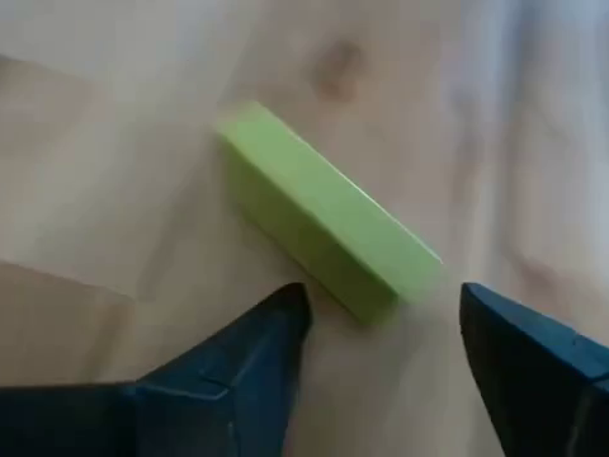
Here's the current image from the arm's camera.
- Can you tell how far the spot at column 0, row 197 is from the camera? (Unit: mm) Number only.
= 121
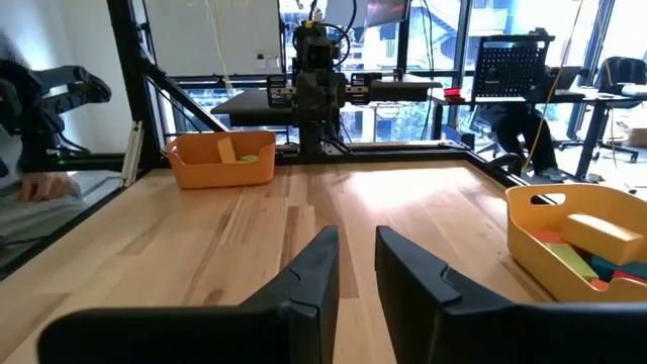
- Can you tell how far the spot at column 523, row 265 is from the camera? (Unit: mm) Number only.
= 384
